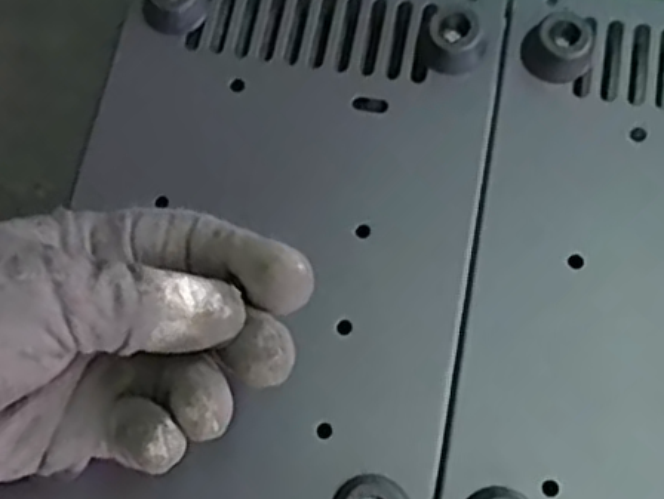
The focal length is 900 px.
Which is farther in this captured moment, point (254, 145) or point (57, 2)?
point (57, 2)

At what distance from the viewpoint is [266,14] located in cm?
36.3

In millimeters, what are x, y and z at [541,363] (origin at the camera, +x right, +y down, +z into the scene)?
(72, 39, 313)

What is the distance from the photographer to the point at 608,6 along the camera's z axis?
1.192 ft

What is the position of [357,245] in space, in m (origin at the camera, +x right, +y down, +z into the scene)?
(0.009, -0.002, 0.328)

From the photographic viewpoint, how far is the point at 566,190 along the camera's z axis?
334 mm

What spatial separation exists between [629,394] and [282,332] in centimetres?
12.9

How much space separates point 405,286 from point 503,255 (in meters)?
0.036

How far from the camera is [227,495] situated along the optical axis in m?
0.299

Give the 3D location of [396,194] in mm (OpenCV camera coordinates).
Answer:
(24, -20, 335)

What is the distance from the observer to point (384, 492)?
11.14 inches

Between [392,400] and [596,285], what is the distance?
8.3 centimetres

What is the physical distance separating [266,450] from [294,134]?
120 mm

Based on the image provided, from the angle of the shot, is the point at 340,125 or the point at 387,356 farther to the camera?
the point at 340,125

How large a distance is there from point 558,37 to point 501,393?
136mm

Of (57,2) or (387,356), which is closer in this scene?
(387,356)

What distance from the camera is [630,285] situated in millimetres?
322

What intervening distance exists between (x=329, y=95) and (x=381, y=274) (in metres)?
0.075

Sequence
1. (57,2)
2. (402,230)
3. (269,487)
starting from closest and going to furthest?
(269,487), (402,230), (57,2)

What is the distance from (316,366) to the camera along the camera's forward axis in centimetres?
31.0

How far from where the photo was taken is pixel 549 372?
0.313 metres

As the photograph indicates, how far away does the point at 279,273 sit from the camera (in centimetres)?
25.7

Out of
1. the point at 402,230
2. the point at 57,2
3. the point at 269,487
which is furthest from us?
the point at 57,2
